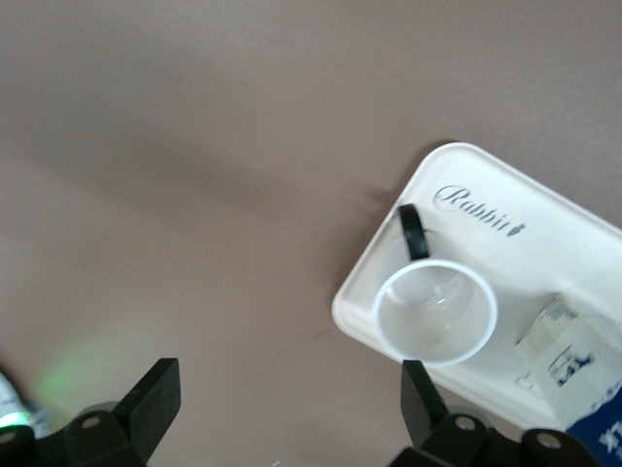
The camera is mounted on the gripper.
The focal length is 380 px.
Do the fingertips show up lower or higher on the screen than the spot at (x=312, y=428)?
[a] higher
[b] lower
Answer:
[a] higher
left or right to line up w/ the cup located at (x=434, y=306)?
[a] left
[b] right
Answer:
[b] right
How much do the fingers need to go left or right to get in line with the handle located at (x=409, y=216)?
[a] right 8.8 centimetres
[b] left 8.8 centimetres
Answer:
[a] right 8.8 centimetres
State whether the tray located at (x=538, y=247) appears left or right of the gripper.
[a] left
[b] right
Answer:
[b] right
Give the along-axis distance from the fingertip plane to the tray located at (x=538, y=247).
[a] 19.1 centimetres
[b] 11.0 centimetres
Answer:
[a] 19.1 centimetres
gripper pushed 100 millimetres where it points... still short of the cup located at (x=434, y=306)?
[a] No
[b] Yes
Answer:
[b] Yes
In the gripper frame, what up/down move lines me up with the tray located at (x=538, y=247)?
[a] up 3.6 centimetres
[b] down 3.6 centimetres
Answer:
[a] up 3.6 centimetres
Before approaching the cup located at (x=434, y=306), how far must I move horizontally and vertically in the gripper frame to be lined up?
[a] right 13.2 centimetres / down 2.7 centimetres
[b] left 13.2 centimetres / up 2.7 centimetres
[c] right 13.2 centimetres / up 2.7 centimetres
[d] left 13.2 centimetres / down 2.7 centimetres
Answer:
[a] right 13.2 centimetres / down 2.7 centimetres
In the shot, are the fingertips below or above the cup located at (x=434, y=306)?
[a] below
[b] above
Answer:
[a] below
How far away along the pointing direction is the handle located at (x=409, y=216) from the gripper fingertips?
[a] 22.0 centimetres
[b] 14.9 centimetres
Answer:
[b] 14.9 centimetres
